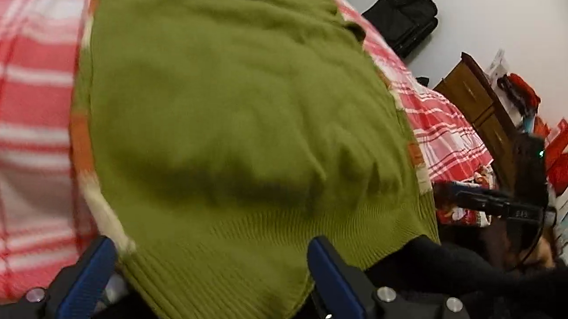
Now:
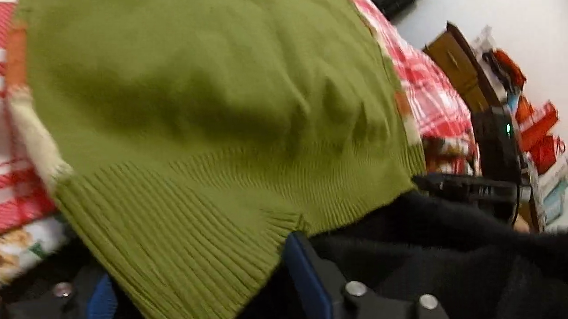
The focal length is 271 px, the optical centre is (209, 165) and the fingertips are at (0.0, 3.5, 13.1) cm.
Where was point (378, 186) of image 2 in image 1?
[390, 234]
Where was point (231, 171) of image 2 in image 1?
[259, 232]
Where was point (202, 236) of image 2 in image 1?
[235, 290]
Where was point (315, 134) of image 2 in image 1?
[331, 196]
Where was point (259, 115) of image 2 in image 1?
[283, 185]
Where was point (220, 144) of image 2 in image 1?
[249, 210]
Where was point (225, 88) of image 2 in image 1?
[253, 165]
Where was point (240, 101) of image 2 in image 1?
[266, 175]
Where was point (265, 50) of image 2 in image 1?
[287, 122]
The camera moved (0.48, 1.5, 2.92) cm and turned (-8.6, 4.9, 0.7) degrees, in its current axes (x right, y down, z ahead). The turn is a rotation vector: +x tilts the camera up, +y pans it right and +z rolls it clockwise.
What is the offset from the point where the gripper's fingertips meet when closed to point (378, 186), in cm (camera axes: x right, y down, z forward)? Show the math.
Match in image 1: (390, 234)
Lens distortion: too large to triangulate
Estimated depth ≈ 20.0 cm
Right of the camera ≈ 14.6 cm
Down from the camera ≈ 1.8 cm
Offset = (right, down, depth) - fingertips = (14.6, 1.8, 20.0) - (0.0, 3.5, 13.1) = (14.6, -1.7, 6.9) cm
Between the fingers? no
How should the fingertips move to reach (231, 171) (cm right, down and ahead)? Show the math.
Match in image 1: (259, 232)
Lens distortion: too large to triangulate
Estimated depth ≈ 14.1 cm
Right of the camera = (x - centre x) · depth / focal length = (231 - 209) · 14.1 / 271 = 1.1 cm
Down from the camera = (y - centre y) · depth / focal length = (171 - 165) · 14.1 / 271 = 0.3 cm
Offset = (right, down, depth) - fingertips = (1.1, 0.3, 14.1) - (0.0, 3.5, 13.1) = (1.1, -3.2, 1.0) cm
Between the fingers? no
